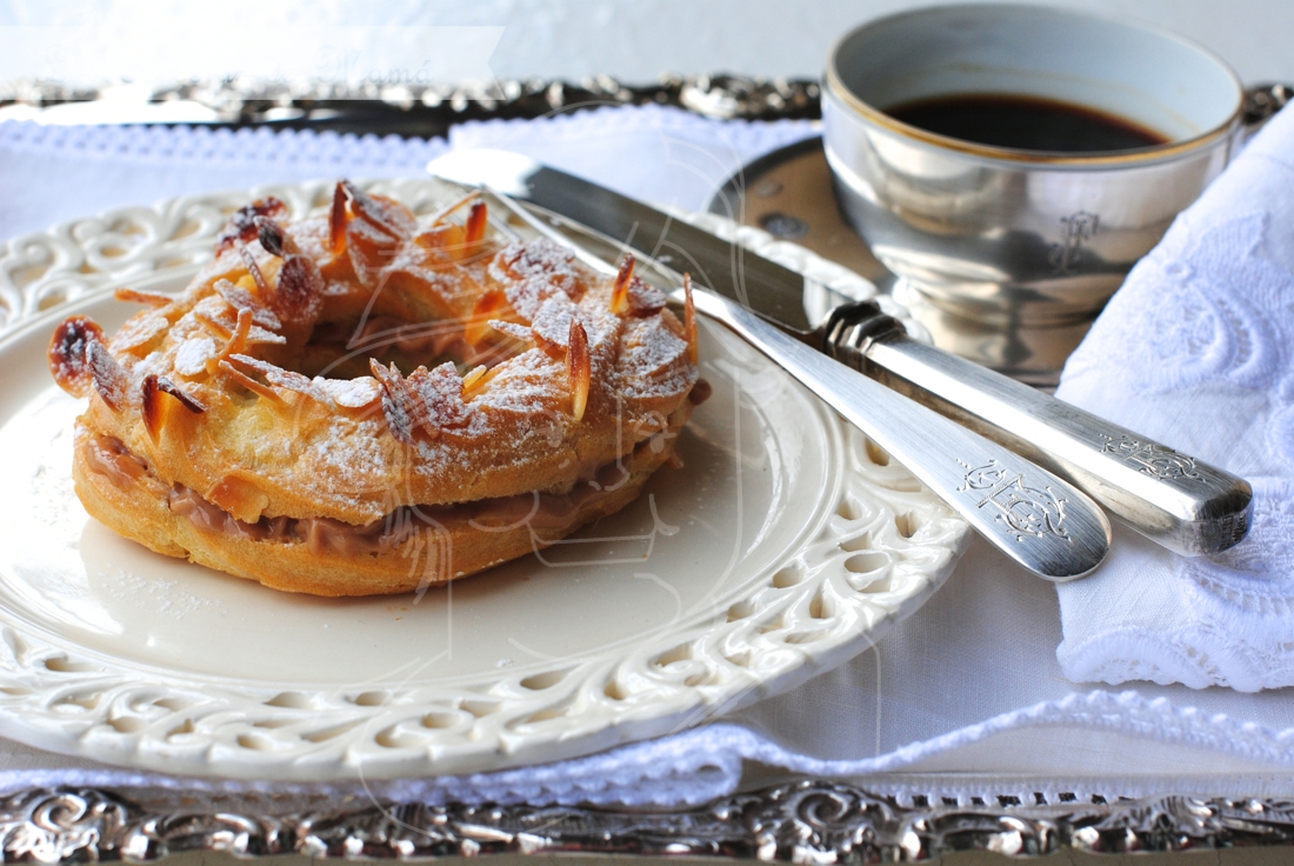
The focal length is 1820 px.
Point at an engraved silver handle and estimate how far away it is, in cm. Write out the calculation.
Position in the image: (922, 446)
Endpoints: (482, 186), (1104, 554)
Size in the image = sqrt((1104 - 482)**2 + (554 - 186)**2) = 723 px
Real size ~ 12.0 cm
Depth = focal length * real size / size in the image = 1820 * 12.0 / 723 = 30.2 cm
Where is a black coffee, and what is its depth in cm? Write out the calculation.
Position in the image: (1025, 124)
Endpoints: (885, 111), (1167, 139)
Size in the image = sqrt((1167 - 885)**2 + (139 - 111)**2) = 283 px
Real size ~ 6.4 cm
Depth = focal length * real size / size in the image = 1820 * 6.4 / 283 = 41.2 cm
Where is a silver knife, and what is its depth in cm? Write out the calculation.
Position in the image: (907, 364)
Endpoints: (441, 157), (1244, 532)
Size in the image = sqrt((1244 - 441)**2 + (532 - 157)**2) = 886 px
Real size ~ 16.0 cm
Depth = focal length * real size / size in the image = 1820 * 16.0 / 886 = 32.9 cm
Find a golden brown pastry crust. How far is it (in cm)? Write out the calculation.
Position in the image: (387, 425)
Endpoints: (81, 419), (693, 367)
Size in the image = sqrt((693 - 81)**2 + (419 - 367)**2) = 614 px
Real size ~ 10.4 cm
Depth = focal length * real size / size in the image = 1820 * 10.4 / 614 = 30.8 cm
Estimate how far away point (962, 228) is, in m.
0.373
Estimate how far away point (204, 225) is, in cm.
39.2
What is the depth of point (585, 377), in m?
0.307
